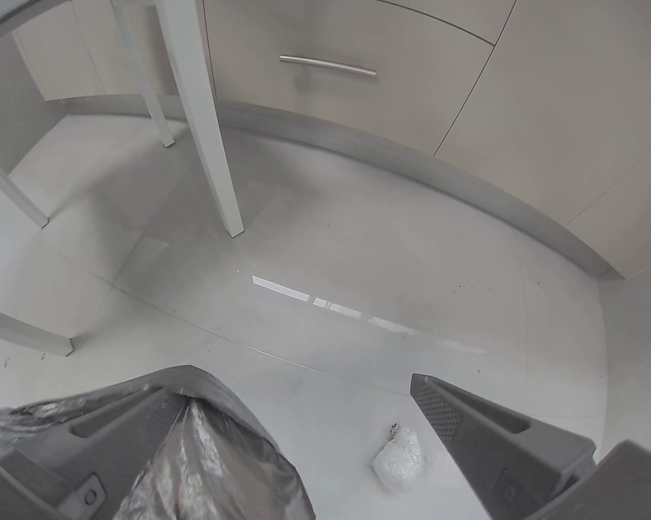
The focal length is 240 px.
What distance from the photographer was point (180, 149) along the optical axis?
0.472m

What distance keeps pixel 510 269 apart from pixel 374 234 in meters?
0.348

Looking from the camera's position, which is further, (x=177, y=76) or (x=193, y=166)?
(x=193, y=166)

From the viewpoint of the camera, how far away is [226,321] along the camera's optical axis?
32.7 cm

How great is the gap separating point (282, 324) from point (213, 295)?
118 millimetres

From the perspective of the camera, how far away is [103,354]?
0.255 meters

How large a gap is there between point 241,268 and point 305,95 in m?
0.332

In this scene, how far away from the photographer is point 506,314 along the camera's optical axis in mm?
426

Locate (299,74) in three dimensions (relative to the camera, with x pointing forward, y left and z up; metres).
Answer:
(0.341, 0.035, 0.319)

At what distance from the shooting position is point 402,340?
36.6 centimetres

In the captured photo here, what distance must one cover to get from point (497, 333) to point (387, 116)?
0.454 meters

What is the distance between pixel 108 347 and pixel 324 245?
1.325 ft

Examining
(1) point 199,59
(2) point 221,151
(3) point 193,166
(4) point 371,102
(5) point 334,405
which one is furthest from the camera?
(3) point 193,166

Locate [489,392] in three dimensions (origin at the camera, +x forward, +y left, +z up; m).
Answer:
(0.350, -0.302, -0.232)

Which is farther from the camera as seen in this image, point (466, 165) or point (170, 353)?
point (466, 165)

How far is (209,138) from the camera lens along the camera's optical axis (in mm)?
217

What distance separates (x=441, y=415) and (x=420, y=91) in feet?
1.405

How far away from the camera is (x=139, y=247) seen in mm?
347

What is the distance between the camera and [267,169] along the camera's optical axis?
0.480 meters

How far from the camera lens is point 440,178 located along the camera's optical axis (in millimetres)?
522

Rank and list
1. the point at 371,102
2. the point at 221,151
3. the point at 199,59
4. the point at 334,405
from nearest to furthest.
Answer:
1. the point at 199,59
2. the point at 221,151
3. the point at 334,405
4. the point at 371,102

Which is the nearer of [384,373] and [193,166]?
[384,373]

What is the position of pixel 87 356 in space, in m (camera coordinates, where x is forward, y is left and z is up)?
(0.244, 0.373, -0.157)
